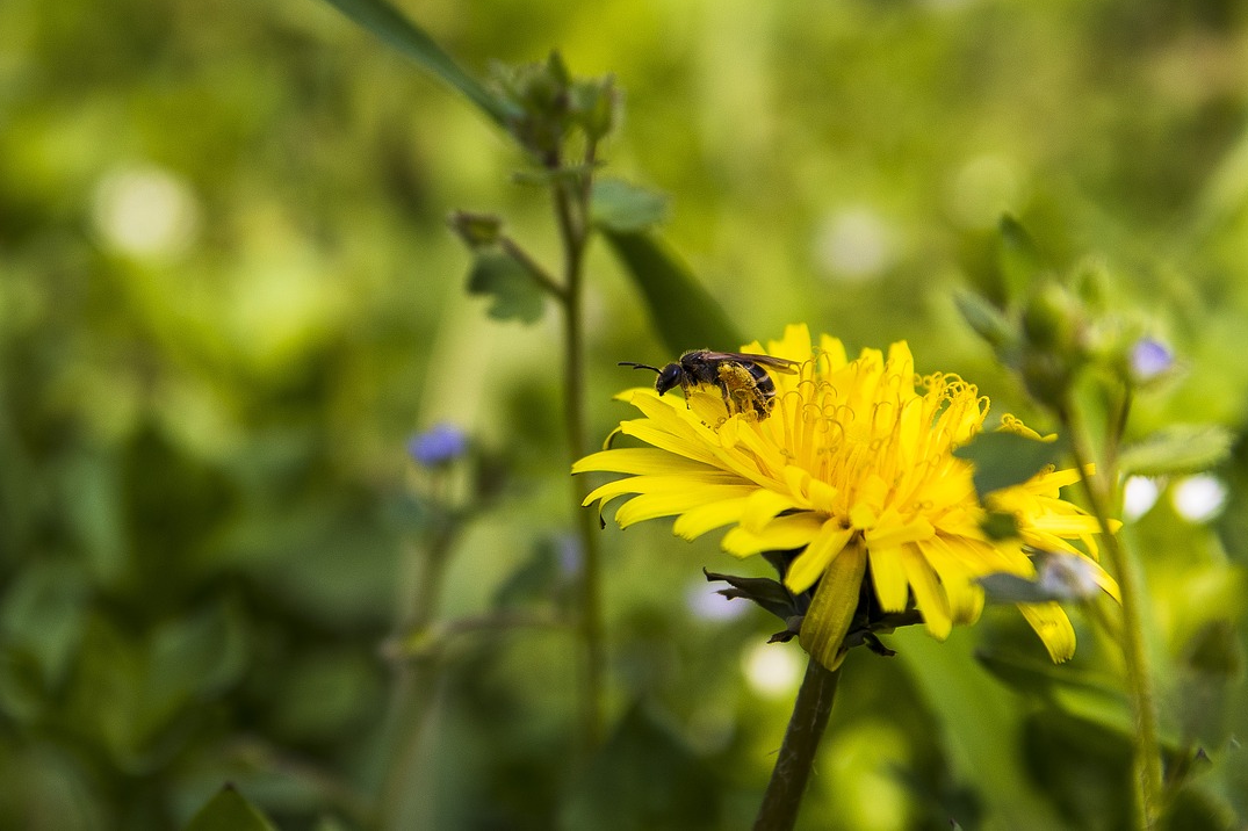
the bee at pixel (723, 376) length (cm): 1
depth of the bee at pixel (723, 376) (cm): 12
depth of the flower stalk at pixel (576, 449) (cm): 13
